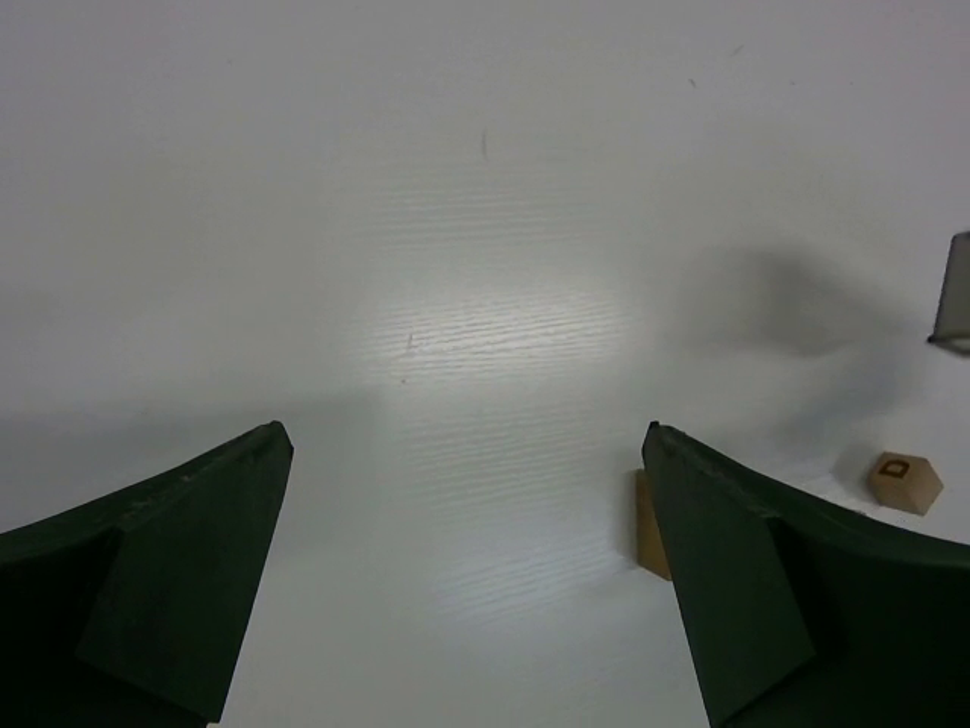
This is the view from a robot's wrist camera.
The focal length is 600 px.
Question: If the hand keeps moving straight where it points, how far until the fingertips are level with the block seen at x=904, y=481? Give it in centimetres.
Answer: Approximately 11.7 centimetres.

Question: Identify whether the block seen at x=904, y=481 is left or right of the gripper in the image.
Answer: Right, judging by the image.

